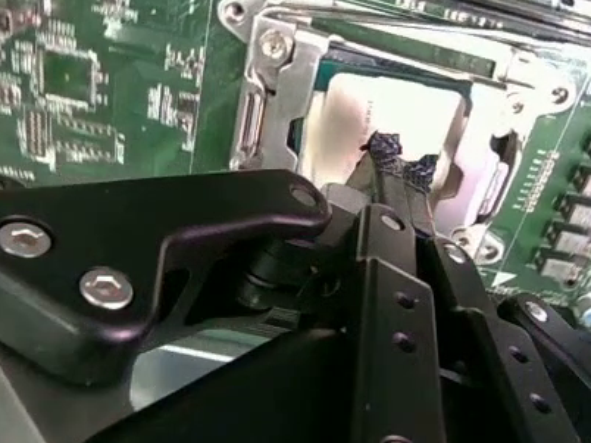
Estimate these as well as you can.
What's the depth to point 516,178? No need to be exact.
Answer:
approx. 18 cm
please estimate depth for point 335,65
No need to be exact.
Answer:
approx. 16 cm
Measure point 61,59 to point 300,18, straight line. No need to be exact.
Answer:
approx. 7 cm
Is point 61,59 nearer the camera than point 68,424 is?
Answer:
no
